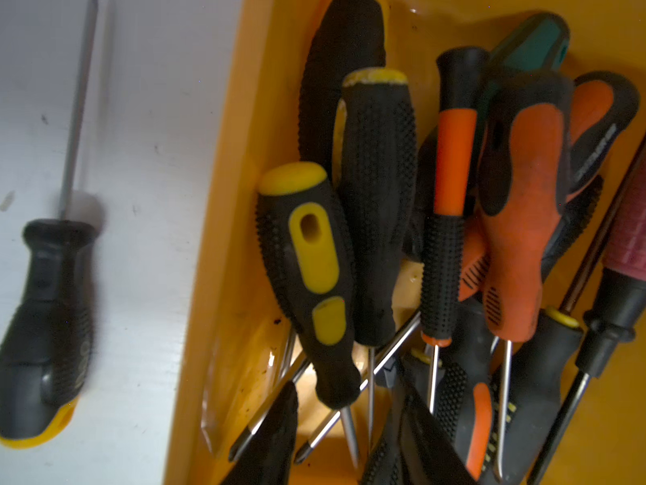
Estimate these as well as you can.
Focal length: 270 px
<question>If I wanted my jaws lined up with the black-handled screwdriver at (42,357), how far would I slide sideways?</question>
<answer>left: 103mm</answer>
